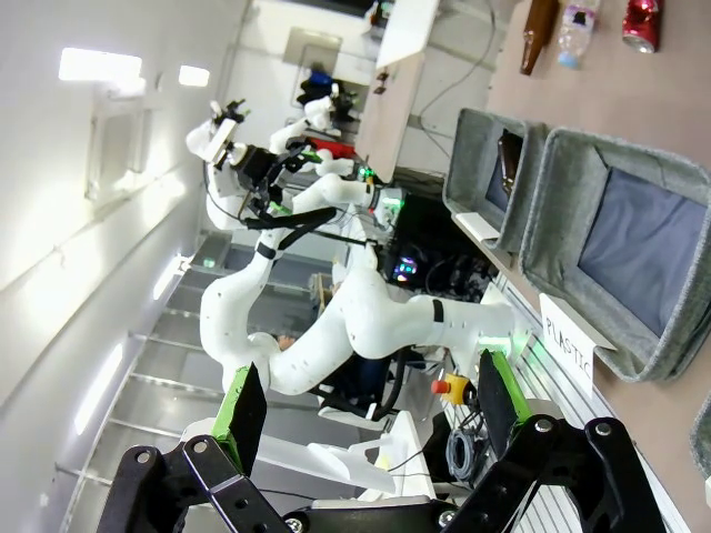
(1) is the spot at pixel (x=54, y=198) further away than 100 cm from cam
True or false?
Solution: true
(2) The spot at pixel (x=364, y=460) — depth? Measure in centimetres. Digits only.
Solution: 105.1
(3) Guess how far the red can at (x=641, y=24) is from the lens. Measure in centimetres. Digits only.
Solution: 37.3
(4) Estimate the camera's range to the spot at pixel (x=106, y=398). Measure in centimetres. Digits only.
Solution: 303.0
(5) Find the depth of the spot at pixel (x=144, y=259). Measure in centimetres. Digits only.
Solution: 371.9
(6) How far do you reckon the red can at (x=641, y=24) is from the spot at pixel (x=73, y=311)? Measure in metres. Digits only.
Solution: 3.207
